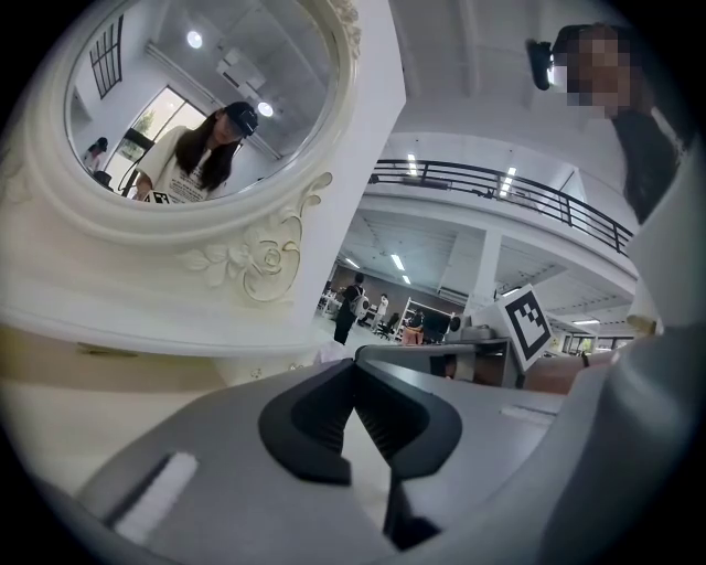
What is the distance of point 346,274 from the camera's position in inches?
200.15

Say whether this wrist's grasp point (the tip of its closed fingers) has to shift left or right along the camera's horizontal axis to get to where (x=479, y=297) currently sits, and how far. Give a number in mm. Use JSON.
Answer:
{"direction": "right", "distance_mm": 1562}

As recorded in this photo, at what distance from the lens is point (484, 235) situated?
2.071 m

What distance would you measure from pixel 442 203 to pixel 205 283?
9.422 ft

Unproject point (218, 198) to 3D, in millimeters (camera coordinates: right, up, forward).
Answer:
(-185, 116, 179)

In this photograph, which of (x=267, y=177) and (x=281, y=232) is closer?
(x=267, y=177)

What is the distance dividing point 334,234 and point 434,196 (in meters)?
2.483

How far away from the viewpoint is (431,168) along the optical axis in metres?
2.804

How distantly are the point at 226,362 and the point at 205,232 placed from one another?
181 mm

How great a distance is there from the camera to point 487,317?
0.435 feet

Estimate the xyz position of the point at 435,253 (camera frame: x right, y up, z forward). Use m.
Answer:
(1.900, 0.661, 3.594)

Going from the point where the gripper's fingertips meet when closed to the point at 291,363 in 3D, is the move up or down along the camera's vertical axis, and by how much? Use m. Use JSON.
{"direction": "down", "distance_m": 0.079}

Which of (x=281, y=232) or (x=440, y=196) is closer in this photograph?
(x=281, y=232)

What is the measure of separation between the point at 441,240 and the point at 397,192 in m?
1.338

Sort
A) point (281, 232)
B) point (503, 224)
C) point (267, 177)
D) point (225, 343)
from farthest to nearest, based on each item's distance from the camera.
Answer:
point (503, 224), point (281, 232), point (267, 177), point (225, 343)

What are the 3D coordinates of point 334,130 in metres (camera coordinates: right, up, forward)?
(-0.041, 0.339, 0.296)

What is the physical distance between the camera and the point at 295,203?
11.71 inches

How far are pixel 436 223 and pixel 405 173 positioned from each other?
4.359 ft

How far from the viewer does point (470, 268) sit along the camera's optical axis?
11.170ft

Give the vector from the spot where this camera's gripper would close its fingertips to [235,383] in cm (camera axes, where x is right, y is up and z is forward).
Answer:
(-16.9, -8.7, 7.0)

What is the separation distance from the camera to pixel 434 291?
4901 millimetres

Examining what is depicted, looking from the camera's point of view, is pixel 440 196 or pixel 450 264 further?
pixel 450 264

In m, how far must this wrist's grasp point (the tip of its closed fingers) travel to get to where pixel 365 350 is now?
0.027

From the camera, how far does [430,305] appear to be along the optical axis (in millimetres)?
4853

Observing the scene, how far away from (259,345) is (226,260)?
0.486 feet

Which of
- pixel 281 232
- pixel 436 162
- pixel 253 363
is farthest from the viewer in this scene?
pixel 436 162

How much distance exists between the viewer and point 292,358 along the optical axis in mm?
242
